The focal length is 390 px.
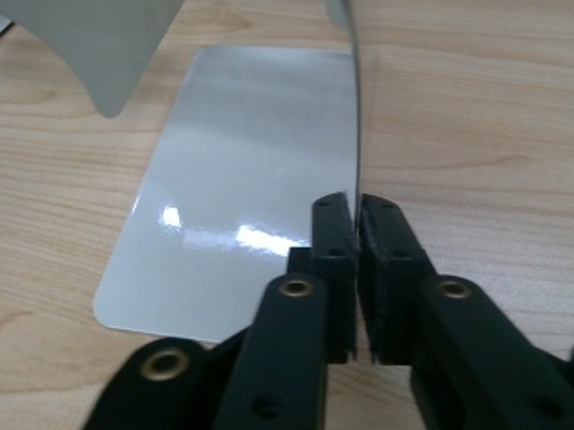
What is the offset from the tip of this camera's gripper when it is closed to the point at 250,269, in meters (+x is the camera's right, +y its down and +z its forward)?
(-0.031, 0.012, 0.025)

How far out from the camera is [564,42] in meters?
0.167

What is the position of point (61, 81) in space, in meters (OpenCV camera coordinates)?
(-0.109, -0.065, 0.198)

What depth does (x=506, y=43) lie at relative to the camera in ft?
0.563

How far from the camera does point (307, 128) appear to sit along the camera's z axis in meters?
0.163

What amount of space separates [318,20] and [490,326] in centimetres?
18.0

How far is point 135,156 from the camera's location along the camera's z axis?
168 millimetres

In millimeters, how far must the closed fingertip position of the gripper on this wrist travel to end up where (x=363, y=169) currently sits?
47

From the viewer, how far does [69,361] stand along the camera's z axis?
0.428 feet

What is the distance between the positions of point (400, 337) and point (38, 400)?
115 millimetres

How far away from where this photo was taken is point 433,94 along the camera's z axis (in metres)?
0.163

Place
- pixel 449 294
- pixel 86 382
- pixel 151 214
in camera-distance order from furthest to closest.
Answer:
pixel 151 214, pixel 86 382, pixel 449 294

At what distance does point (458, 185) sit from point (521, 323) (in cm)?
5.2

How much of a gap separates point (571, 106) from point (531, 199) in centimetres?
5.2

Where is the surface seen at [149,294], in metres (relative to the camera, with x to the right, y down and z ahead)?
(-0.047, 0.027, 0.138)

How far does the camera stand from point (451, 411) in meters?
0.061

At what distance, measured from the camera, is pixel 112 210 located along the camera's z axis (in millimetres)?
157

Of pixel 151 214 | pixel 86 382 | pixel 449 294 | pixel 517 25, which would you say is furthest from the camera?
pixel 517 25

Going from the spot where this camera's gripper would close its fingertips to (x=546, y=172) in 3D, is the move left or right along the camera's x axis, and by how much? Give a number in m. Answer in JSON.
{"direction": "right", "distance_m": 0.078}

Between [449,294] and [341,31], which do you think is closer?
[449,294]

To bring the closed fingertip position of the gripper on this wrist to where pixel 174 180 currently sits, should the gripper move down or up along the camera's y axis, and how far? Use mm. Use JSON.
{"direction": "up", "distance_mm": 20}

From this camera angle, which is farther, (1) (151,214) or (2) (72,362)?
(1) (151,214)

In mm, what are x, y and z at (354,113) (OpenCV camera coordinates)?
(29, -43, 164)

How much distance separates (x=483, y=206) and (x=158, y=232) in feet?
0.391

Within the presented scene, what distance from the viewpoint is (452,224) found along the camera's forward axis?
133mm

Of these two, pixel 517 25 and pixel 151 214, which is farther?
pixel 517 25

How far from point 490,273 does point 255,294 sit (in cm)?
7.8
